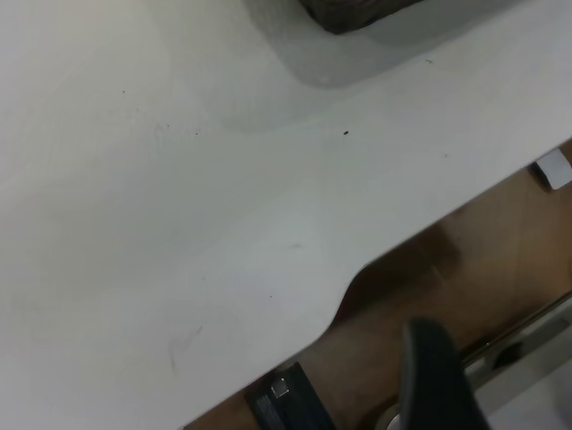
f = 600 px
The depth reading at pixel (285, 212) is 41.3 cm.
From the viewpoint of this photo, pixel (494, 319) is 117.4 cm away.
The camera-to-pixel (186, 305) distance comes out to 39.6 cm.
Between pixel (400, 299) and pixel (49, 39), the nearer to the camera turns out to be pixel (49, 39).
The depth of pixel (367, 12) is 39.6 cm.
